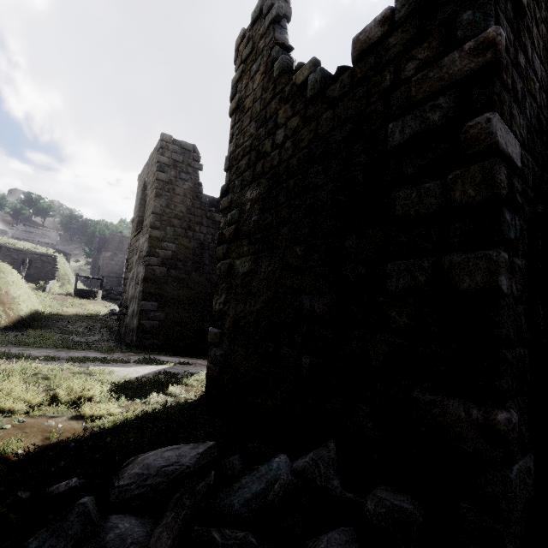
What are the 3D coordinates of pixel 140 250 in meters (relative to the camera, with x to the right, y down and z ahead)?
(-6.86, -1.21, 14.11)

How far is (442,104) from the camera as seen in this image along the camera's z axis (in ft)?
9.07

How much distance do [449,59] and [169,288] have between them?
1281cm

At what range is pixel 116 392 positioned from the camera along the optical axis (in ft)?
19.8

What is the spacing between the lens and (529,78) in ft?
10.8

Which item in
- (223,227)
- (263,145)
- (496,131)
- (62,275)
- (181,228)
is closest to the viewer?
(496,131)

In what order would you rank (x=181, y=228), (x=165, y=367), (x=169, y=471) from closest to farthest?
(x=169, y=471) < (x=165, y=367) < (x=181, y=228)

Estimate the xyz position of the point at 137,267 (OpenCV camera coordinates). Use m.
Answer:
(-7.04, -0.33, 14.12)

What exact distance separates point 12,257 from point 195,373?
24216mm

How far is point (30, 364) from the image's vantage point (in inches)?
238

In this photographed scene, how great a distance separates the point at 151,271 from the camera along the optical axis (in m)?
12.8

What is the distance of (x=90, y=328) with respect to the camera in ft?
53.0

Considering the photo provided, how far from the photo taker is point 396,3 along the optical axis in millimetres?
3434

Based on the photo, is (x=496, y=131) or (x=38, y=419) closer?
(x=496, y=131)

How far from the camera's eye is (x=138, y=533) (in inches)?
91.4

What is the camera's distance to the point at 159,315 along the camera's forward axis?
42.1 feet

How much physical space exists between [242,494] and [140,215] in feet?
53.9

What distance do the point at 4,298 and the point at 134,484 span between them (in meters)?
15.2

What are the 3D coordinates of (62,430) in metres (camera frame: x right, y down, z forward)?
(-3.11, 2.30, 4.03)

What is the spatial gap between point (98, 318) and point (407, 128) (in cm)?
2114

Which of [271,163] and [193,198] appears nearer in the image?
[271,163]

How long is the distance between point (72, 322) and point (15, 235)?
116 ft

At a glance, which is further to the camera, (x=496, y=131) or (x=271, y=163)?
(x=271, y=163)
